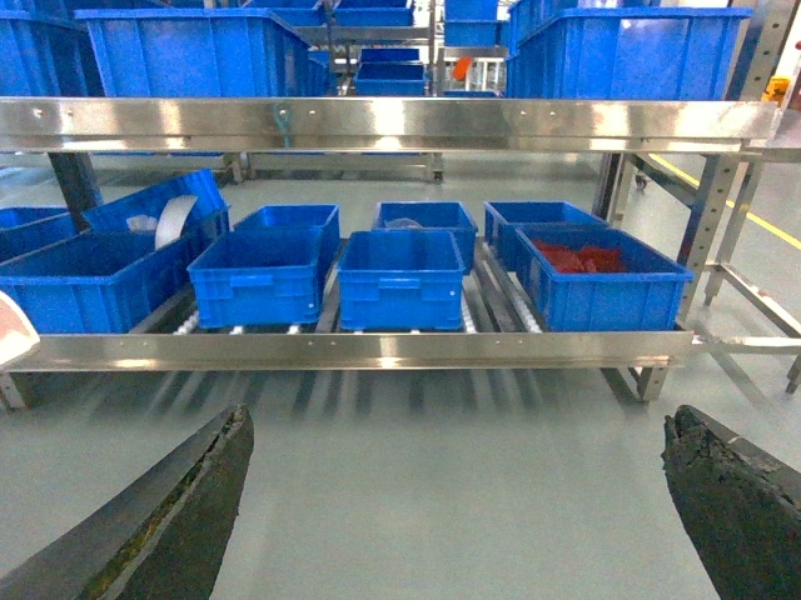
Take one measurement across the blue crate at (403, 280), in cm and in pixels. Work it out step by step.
Real span ≈ 30.0 cm
Edge pixels: (339, 280), (461, 280)
Span in the image = 461 − 339 = 122 px
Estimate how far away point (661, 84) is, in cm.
97.0
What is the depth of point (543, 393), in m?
1.611
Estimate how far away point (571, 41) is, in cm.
93.8
